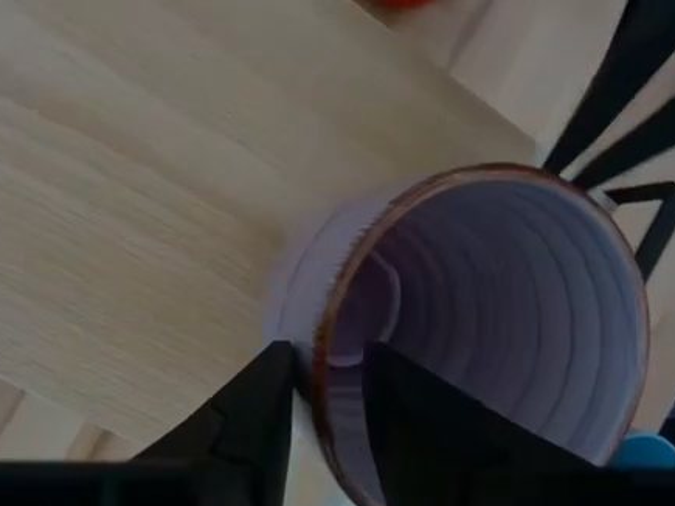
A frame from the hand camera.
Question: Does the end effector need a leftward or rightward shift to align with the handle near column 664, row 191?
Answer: Right

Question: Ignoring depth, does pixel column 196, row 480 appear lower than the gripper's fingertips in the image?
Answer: Yes

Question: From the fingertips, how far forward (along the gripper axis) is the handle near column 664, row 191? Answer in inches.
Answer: 4.2 inches

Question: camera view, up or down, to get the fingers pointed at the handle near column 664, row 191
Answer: Up

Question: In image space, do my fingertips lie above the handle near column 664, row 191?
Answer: No

